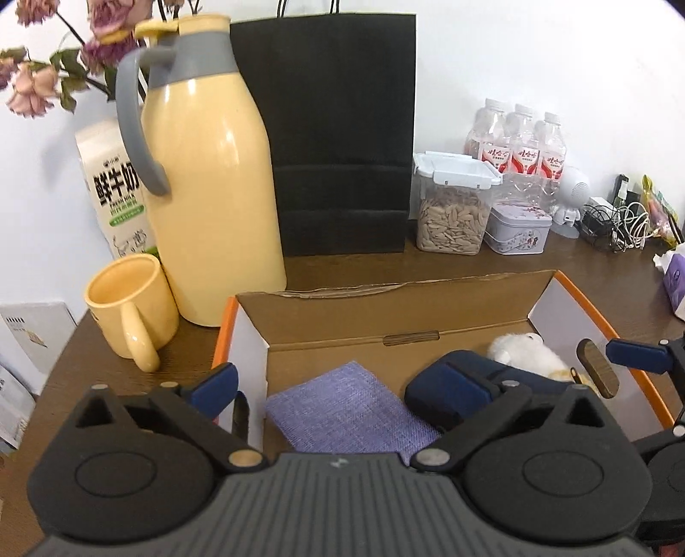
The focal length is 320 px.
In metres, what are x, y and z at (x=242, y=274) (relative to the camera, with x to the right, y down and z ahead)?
(-0.098, -0.012, 0.310)

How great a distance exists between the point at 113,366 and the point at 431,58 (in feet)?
1.973

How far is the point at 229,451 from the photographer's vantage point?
0.199 feet

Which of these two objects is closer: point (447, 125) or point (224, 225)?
point (224, 225)

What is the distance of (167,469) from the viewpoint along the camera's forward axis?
49 mm

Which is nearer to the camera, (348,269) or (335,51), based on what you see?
(335,51)

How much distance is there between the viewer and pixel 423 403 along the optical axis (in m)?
0.226

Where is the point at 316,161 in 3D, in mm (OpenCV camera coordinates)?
(-30, -158, 386)

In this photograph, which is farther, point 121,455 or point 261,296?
point 261,296

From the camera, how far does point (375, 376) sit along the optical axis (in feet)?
0.890

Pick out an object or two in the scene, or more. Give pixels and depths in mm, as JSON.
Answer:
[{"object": "yellow thermos jug", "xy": [210, 180], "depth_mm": 247}, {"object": "fresh milk carton", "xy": [114, 189], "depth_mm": 310}, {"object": "matching mug", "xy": [129, 309], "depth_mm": 248}, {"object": "box", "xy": [385, 300], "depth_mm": 284}]

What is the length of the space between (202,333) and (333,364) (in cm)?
15.0

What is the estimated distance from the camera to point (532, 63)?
0.378 metres

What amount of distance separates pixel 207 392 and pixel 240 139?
0.224 m

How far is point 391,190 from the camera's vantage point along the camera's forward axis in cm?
40.5

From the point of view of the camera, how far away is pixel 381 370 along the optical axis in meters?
0.285

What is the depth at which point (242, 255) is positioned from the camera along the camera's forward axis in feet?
0.987

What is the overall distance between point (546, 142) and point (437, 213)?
28.2cm
